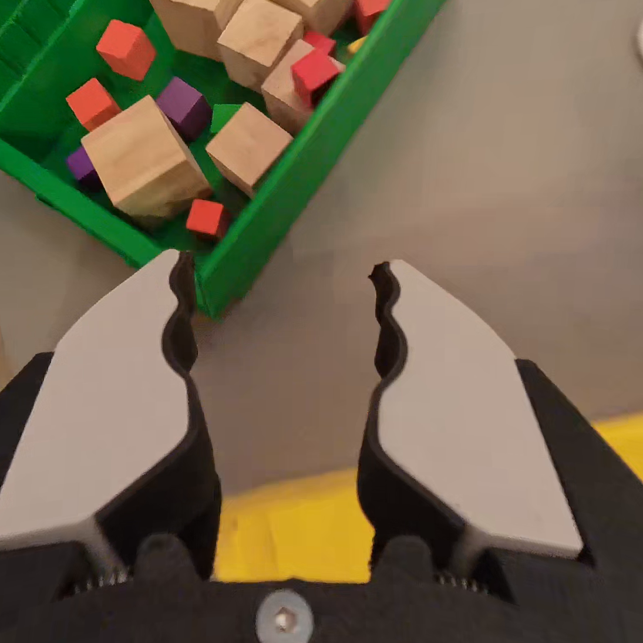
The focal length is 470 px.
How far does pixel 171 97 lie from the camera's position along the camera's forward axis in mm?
295

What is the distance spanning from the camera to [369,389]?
0.952 feet

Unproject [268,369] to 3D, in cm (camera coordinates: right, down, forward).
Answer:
(-3.7, 2.8, 29.6)

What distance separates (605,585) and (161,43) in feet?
1.27

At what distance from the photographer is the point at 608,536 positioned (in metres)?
0.07

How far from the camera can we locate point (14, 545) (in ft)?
0.19

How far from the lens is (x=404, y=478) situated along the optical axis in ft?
0.23

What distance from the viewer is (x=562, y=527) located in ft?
0.22

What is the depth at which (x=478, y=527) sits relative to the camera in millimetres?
66

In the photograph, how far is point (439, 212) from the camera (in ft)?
0.99

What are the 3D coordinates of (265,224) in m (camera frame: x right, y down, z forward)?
(-0.031, -0.052, 0.239)

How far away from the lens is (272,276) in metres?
0.30

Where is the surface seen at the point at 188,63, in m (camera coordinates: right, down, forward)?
(-0.099, -0.189, 0.324)
